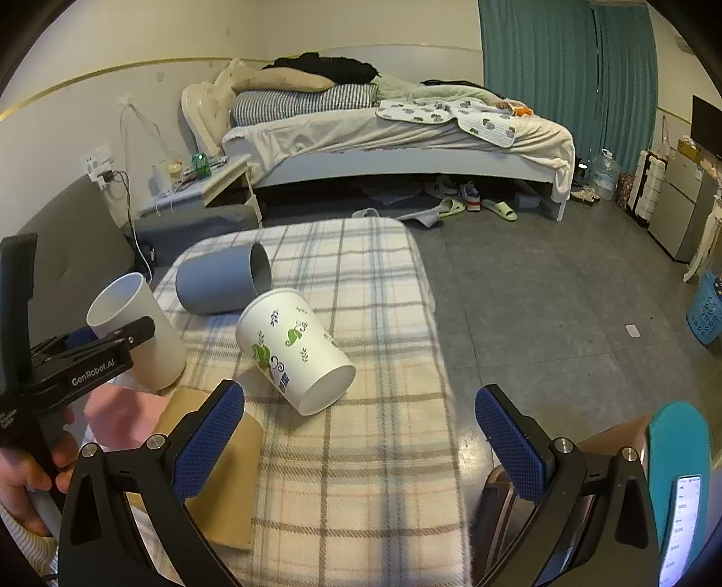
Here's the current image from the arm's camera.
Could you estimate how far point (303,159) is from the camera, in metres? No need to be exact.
roughly 1.25 m

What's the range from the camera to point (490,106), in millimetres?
roughly 1122 mm

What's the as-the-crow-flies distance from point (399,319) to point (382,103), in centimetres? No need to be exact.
roughly 149 cm

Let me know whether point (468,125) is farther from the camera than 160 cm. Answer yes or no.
no

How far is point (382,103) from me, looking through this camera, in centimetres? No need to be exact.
roughly 125 cm

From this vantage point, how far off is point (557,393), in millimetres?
roughly 659 mm

